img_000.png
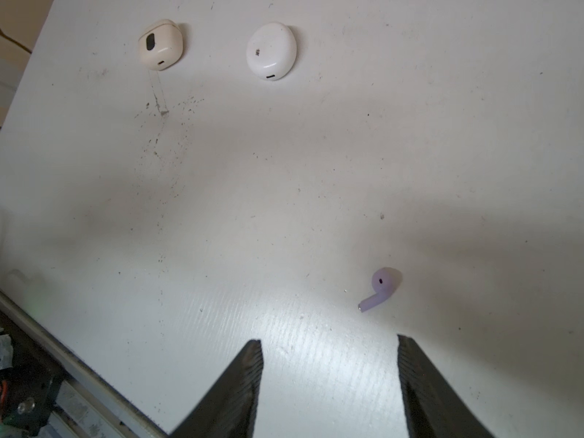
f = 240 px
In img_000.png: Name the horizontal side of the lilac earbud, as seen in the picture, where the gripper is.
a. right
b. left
b.
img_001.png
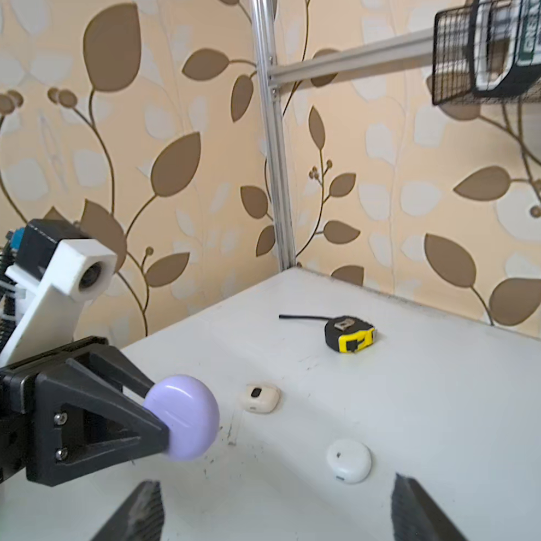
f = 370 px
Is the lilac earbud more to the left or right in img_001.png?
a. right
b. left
b.
